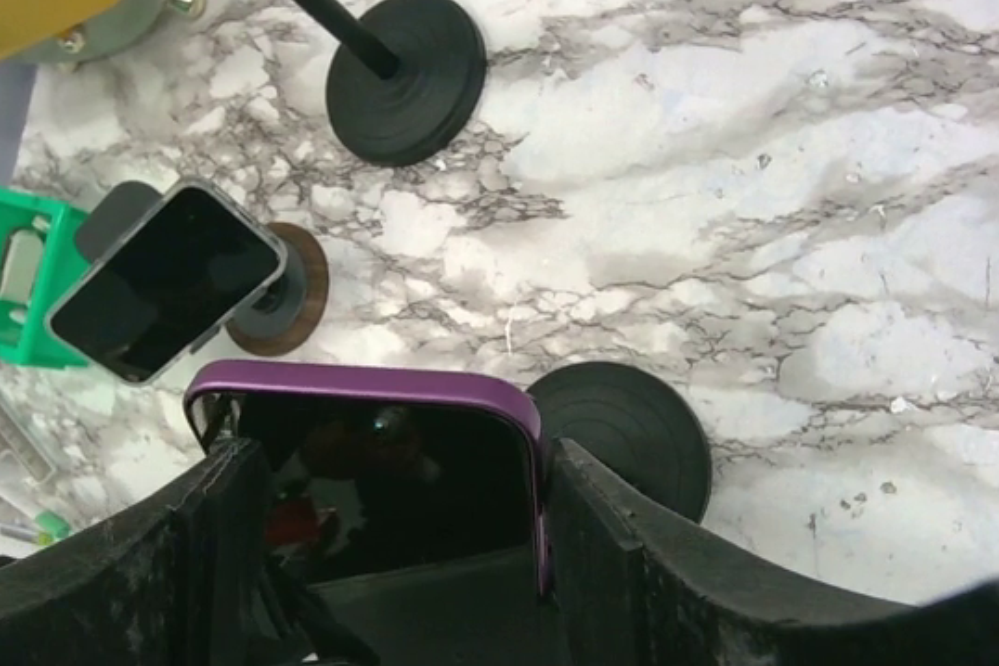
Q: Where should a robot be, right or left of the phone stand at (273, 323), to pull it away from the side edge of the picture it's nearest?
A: right
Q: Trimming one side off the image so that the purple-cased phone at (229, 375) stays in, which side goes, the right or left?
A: right
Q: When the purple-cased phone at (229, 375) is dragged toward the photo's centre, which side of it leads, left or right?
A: right
